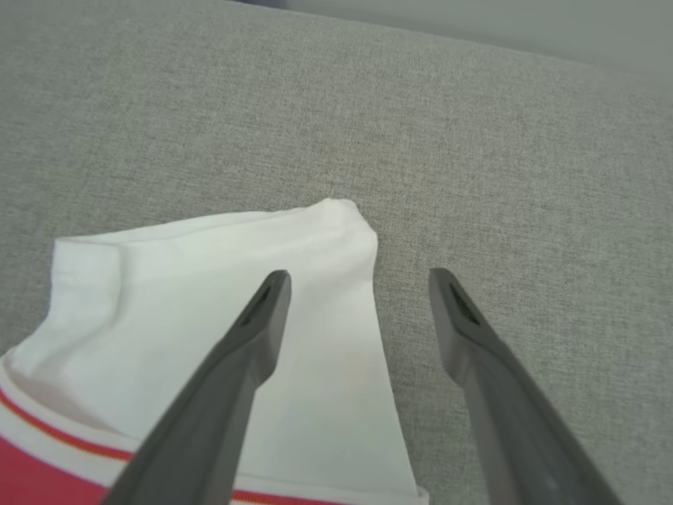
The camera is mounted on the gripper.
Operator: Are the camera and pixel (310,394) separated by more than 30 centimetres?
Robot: no
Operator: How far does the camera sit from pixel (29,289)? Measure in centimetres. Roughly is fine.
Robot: The depth is 13 centimetres.
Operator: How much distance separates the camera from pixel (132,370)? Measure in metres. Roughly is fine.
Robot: Approximately 0.12 metres.
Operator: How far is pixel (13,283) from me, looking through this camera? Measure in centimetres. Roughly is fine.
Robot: Somewhere near 13 centimetres.
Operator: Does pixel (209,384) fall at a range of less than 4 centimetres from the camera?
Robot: no
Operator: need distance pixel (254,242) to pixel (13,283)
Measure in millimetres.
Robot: I get 94 millimetres.
